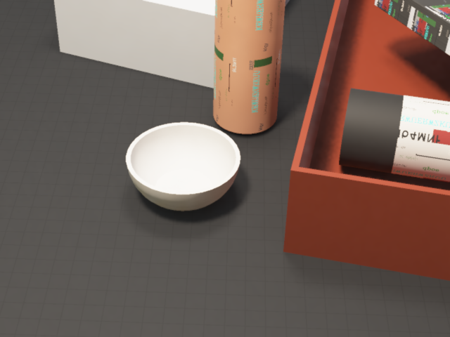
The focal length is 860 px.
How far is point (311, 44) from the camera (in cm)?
82.0
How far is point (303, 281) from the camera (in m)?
0.59
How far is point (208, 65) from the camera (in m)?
0.75
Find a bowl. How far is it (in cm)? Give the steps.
Location: (183, 165)
Edges: (127, 166), (238, 166)
Span in the image = 238 − 127 = 111 px
Physical span ≈ 8.0 cm
Distance = focal length × physical span ÷ span in the image = 860 × 8.0 ÷ 111 = 62.0 cm
